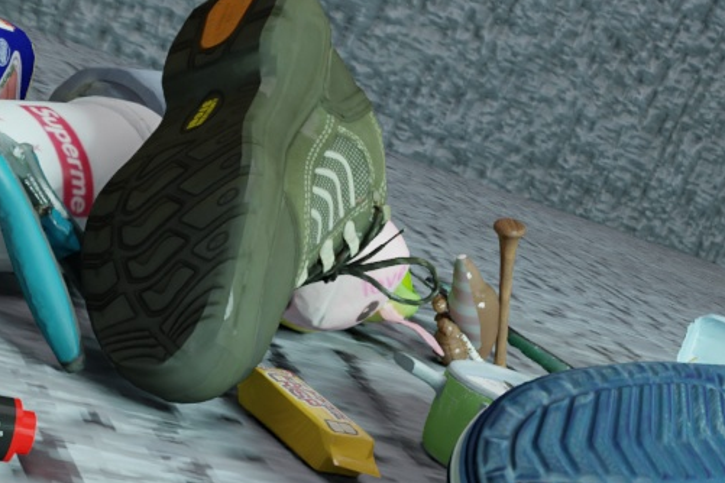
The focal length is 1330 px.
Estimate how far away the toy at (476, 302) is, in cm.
82.5
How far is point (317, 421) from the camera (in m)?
0.551
